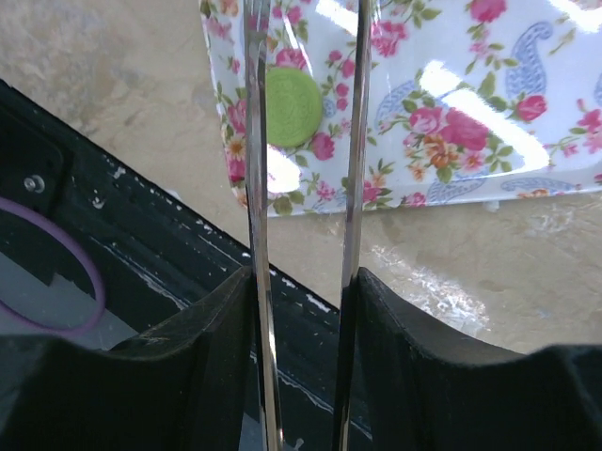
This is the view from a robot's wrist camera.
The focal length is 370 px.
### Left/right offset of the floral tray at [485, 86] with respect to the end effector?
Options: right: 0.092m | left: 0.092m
right: 0.092m

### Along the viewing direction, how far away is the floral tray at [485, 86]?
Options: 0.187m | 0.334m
0.187m

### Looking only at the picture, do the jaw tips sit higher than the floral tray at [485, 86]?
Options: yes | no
no

